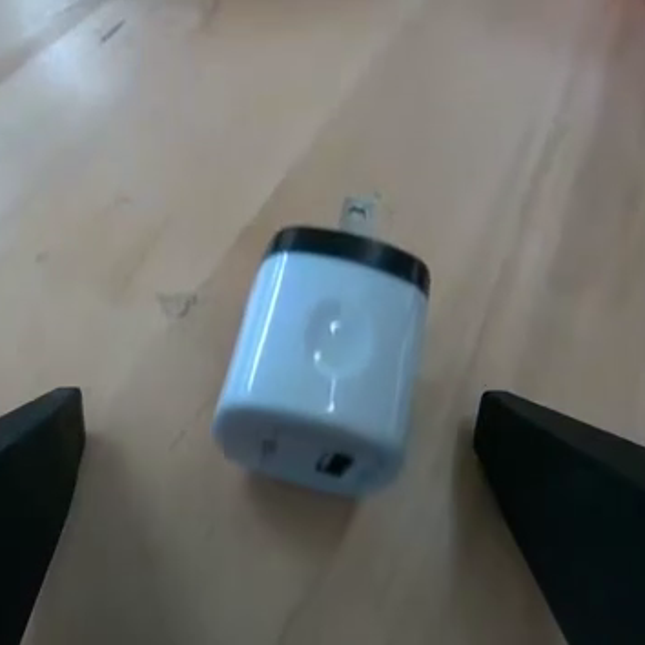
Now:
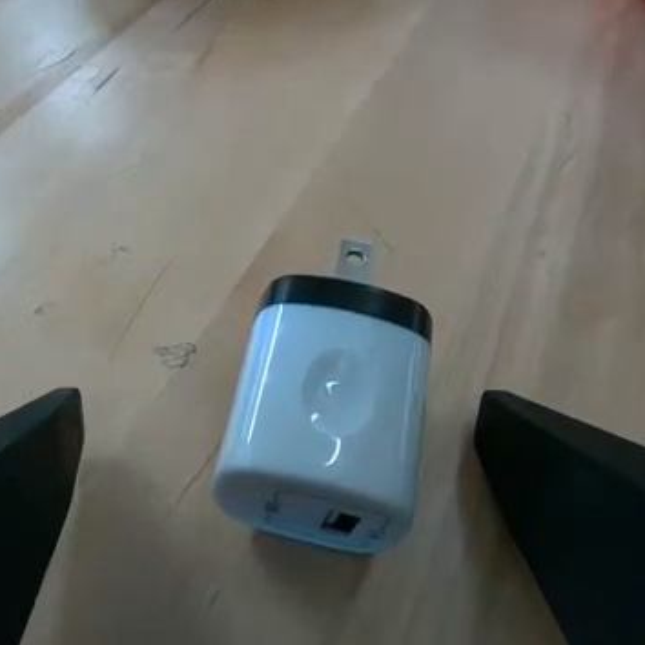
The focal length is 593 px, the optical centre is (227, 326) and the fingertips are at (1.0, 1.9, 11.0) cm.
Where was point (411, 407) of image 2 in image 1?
[407, 353]
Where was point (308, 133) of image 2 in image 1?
[312, 96]
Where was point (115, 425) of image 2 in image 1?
[115, 371]
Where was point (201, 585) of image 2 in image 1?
[193, 529]
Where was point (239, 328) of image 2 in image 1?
[241, 280]
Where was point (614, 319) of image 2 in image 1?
[596, 291]
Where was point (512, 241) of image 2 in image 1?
[506, 214]
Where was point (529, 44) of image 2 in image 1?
[533, 18]
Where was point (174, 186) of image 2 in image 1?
[177, 141]
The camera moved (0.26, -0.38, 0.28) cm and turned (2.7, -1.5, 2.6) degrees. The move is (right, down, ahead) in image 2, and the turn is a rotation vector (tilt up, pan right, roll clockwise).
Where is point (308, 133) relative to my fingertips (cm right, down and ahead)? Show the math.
Match in image 1: (312, 96)
Lens distortion: small, but the parallax is too slight for a reliable depth
Depth by eye: about 14.4 cm
Right of the camera = (x - centre x) * depth / focal length = (308 - 227) * 14.4 / 593 = 2.0 cm
Down from the camera = (y - centre y) * depth / focal length = (133 - 326) * 14.4 / 593 = -4.7 cm
From the fingertips = (right, down, depth) - fingertips = (2.0, -4.7, 14.4) - (1.0, 1.9, 11.0) = (1.0, -6.6, 3.4) cm
Would the fingertips close on that exact spot? no
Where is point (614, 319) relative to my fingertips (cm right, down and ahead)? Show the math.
Match in image 1: (596, 291)
Lens distortion: small
With the camera's turn undone = (596, 291) rotated by (-2.7, 1.5, -2.6) degrees = (616, 301)
Shift in y = 301 - 319 = -18 px
Pixels from centre = 301 - 326 = -25 px
Depth = (focal length * move down - pixels from centre * move ahead) / shift = (593 * (-0.38) - (-25) * 0.28) / (-18) = (-225.34 - (-7)) / (-18) = -218.34 / (-18) = 12.1 cm
Right of the camera = (x - centre x) * depth / focal length = (614 - 227) * 12.1 / 593 = 7.9 cm
Down from the camera = (y - centre y) * depth / focal length = (319 - 326) * 12.1 / 593 = -0.1 cm
From the fingertips = (right, down, depth) - fingertips = (7.9, -0.1, 12.1) - (1.0, 1.9, 11.0) = (6.9, -2.0, 1.1) cm
Would the fingertips close on that exact spot? no
